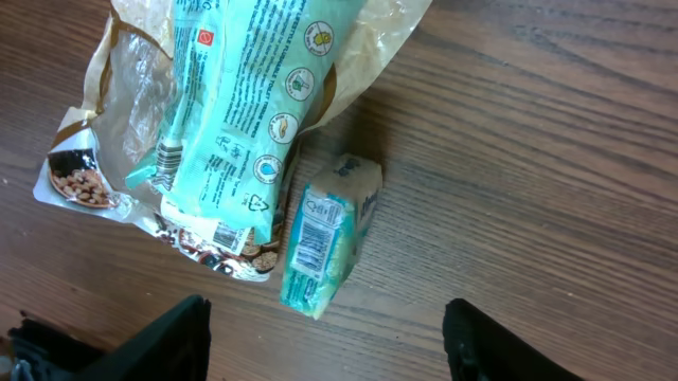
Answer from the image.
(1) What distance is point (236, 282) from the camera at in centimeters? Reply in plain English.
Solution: The camera is 25 centimetres from point (236, 282).
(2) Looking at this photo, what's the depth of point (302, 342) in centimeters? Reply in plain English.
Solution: 26 centimetres from the camera.
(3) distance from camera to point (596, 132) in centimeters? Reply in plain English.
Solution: Maybe 15 centimetres.
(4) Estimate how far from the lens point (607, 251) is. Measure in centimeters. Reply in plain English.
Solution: Point (607, 251) sits about 17 centimetres away.
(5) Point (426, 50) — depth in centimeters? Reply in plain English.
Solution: The camera is 16 centimetres from point (426, 50).
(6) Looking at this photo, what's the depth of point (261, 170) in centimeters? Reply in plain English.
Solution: Maybe 15 centimetres.
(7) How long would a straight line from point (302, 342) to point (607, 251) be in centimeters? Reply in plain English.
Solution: Looks like 21 centimetres.
